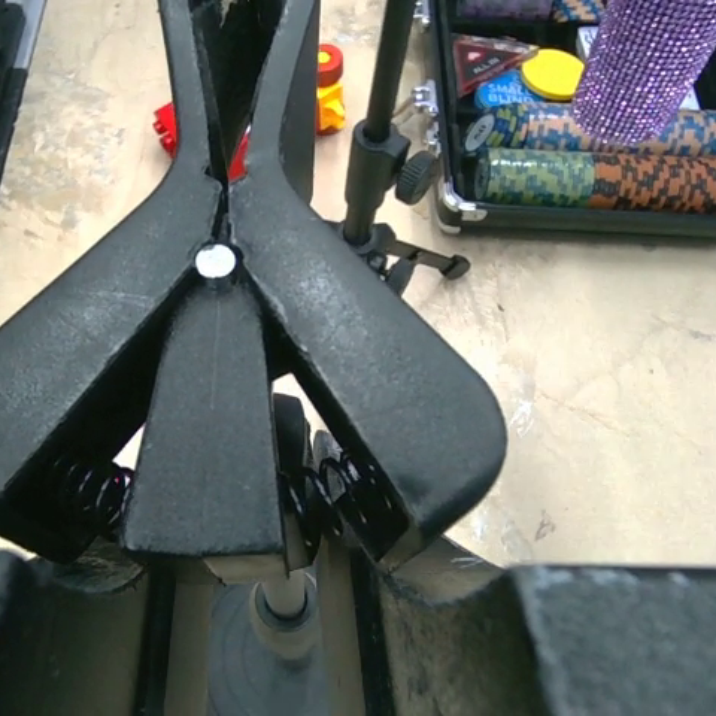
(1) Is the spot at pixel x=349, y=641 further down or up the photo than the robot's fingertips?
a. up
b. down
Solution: b
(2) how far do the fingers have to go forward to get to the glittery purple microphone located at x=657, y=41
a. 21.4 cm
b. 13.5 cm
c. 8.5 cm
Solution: b
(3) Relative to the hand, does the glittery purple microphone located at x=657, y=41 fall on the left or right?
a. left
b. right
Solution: b
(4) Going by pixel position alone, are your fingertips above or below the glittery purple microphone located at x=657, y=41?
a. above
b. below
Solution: b
